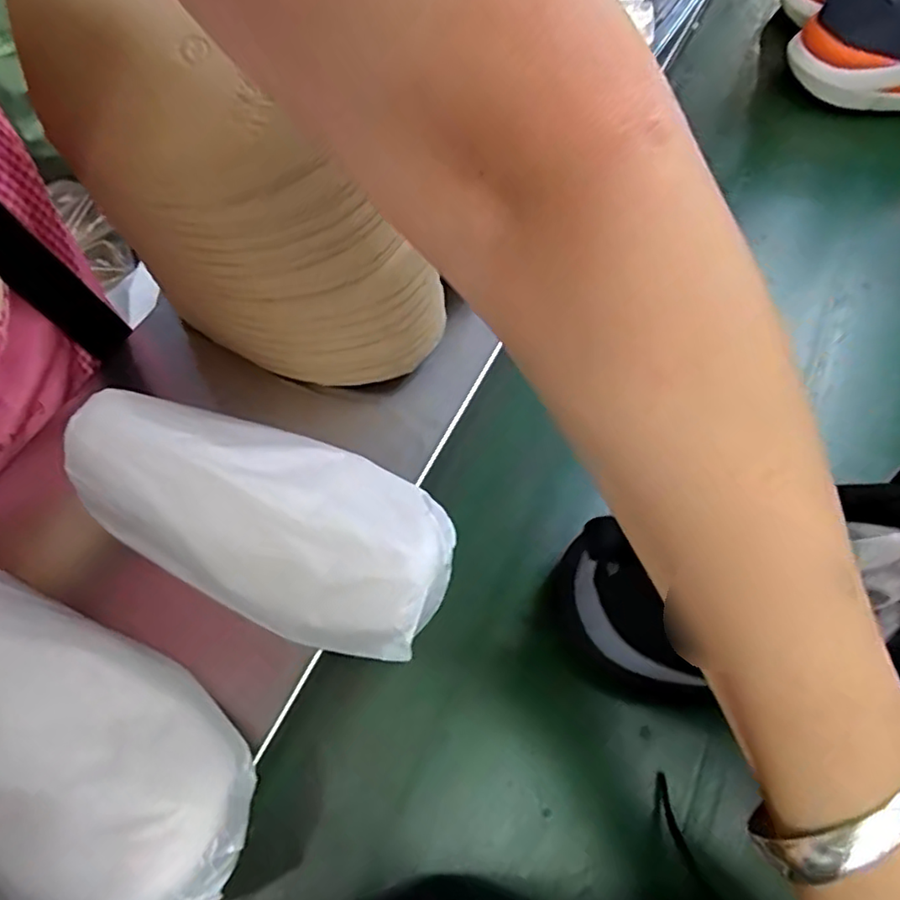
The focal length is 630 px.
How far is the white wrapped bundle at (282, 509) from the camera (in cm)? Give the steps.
Opposite edges: (65, 461), (447, 589)
True size ≈ 21.4 cm
Size in the image = √((447 − 65)² + (589 − 461)²) = 403 px
Distance from the camera = focal length × true size ÷ size in the image = 630 × 21.4 ÷ 403 = 33.5 cm
